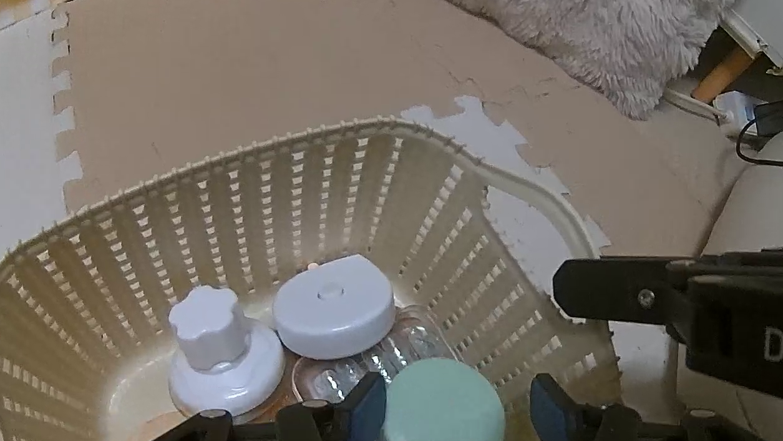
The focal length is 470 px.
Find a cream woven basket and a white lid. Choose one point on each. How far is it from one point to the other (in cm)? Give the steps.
Cream woven basket: at (65, 328), depth ≈ 12.7 cm
White lid: at (335, 308), depth ≈ 18.2 cm
Gap in the image plane ≈ 9.7 cm
Depth gap = 18.2 − 12.7 = 5.5 cm
Total distance = √(gap in the image plane² + depth gap²) = √(9.7² + 5.5²) = 11.2 cm
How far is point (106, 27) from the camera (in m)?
0.256
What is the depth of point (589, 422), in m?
0.105
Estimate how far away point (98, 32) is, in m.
0.251
